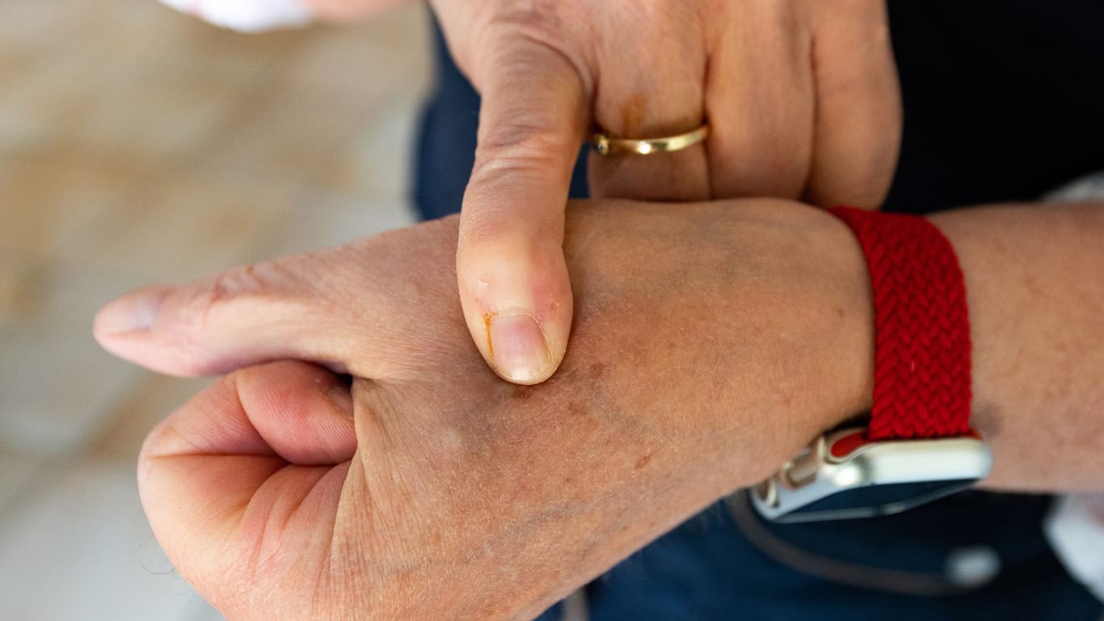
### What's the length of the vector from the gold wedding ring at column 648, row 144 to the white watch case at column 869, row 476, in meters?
0.070

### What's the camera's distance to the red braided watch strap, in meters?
0.175

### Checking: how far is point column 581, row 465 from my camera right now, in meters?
0.159

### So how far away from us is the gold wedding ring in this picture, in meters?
0.191

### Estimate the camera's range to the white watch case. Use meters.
0.171

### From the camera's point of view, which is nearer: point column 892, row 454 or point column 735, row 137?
point column 892, row 454

